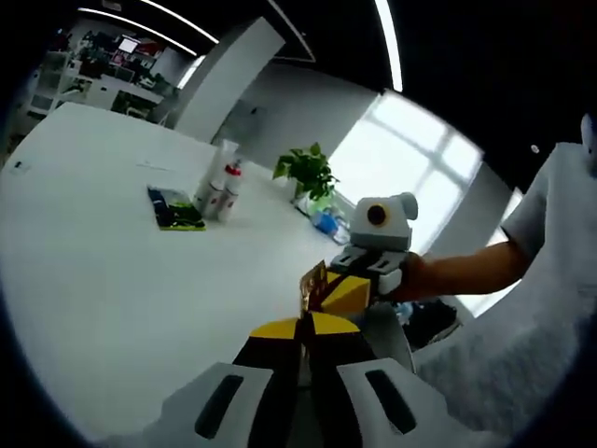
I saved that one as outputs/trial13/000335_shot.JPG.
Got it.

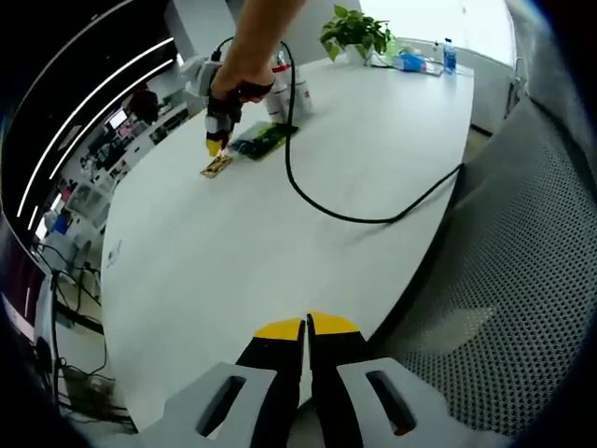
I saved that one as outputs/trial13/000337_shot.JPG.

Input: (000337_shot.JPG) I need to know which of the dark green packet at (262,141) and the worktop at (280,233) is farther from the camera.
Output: the dark green packet
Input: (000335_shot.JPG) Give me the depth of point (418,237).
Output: ~207.4 centimetres
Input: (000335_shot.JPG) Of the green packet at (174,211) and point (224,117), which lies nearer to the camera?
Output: the green packet at (174,211)
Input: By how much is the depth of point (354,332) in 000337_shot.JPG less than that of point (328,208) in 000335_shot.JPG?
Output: 122.3 centimetres
